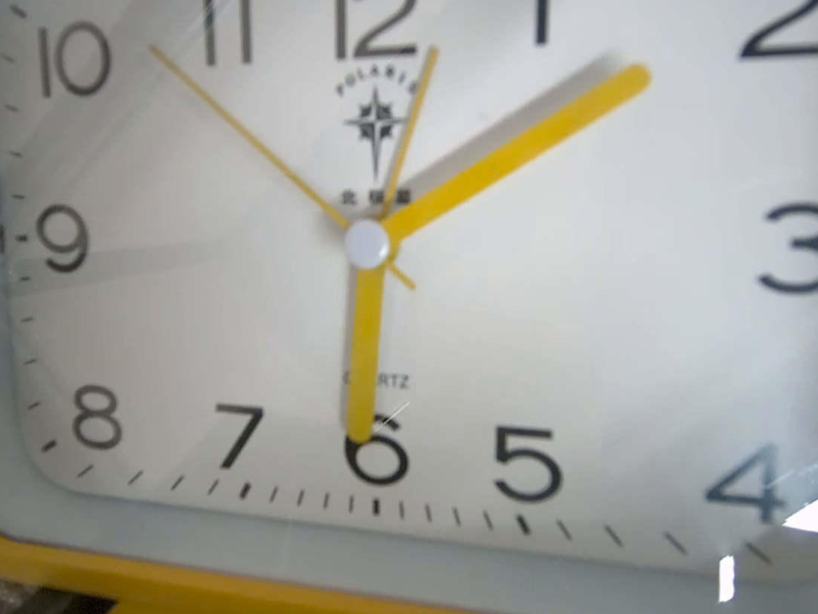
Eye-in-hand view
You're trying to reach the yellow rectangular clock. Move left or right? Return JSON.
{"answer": "right"}
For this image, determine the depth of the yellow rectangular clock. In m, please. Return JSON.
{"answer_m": 0.067}
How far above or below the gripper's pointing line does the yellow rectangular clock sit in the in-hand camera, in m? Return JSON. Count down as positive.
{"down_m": -0.065}
